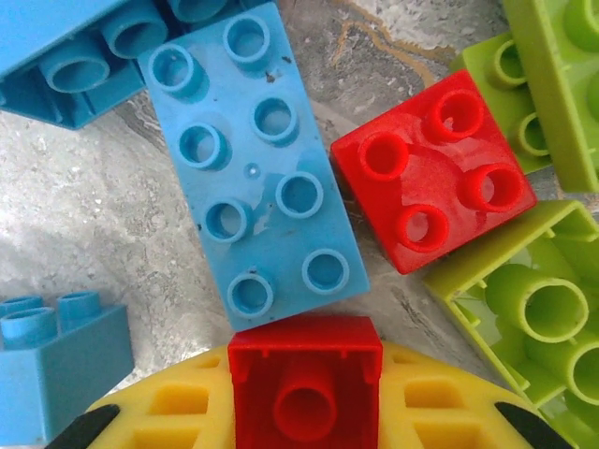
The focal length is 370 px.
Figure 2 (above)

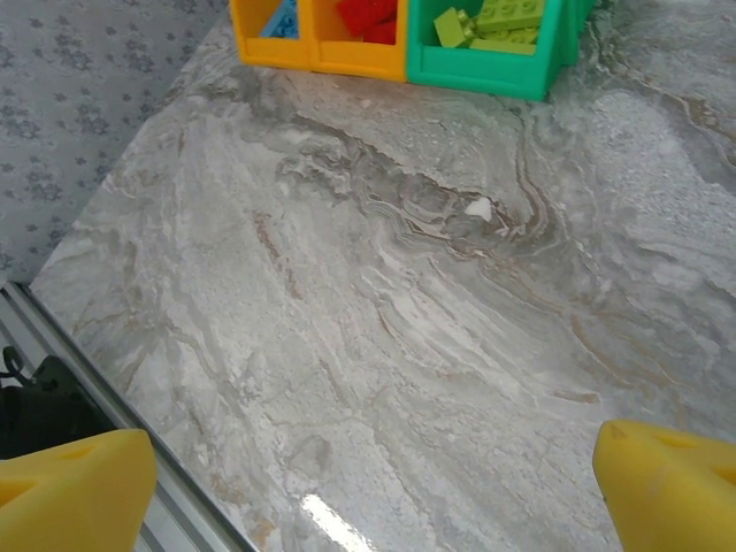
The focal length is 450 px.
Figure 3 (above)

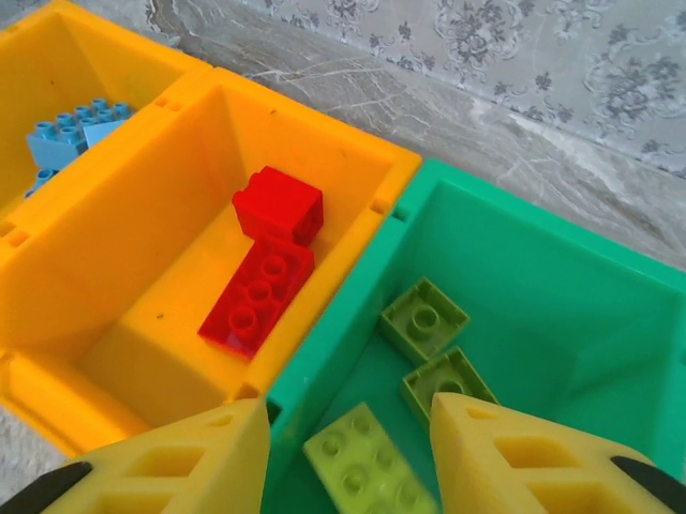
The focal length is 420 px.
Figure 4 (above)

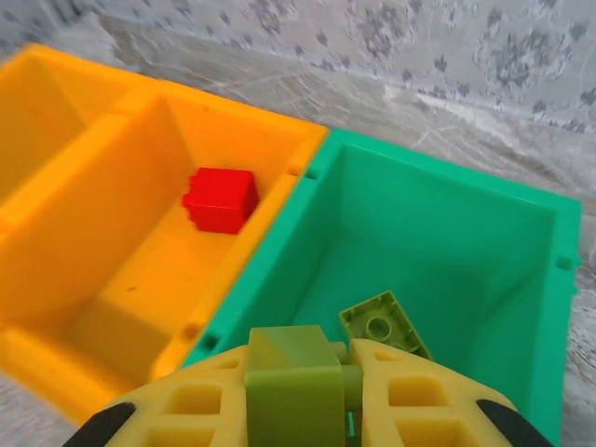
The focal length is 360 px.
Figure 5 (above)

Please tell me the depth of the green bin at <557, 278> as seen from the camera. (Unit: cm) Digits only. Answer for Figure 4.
17.7
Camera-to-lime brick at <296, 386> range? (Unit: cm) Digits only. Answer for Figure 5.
6.7
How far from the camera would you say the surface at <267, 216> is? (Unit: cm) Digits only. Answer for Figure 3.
44.0
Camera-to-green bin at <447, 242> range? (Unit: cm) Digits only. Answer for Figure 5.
19.6
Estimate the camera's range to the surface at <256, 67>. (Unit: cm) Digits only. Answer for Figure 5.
36.3
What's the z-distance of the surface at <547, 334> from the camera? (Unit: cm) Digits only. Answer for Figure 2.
7.3
